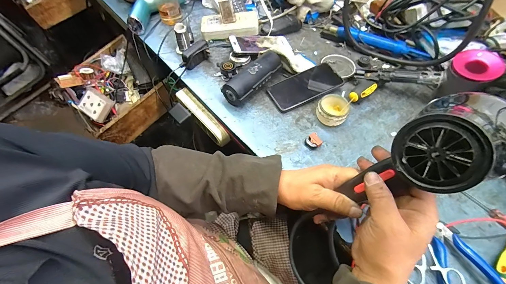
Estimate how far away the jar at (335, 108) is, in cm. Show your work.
Edges: (315, 110), (349, 110)
True size across the line of sight ~ 7.0 cm
Size in the image = 349 - 315 = 34 px
Focal length ~ 240 px
Depth = focal length * true size / size in the image = 240 * 7.0 / 34 = 49.4 cm
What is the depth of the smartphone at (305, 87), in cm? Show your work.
Edges: (273, 101), (336, 73)
True size across the line of sight ~ 15.5 cm
Size in the image = sqrt((336 - 273)**2 + (101 - 73)**2) = 69 px
Depth = focal length * true size / size in the image = 240 * 15.5 / 69 = 53.9 cm
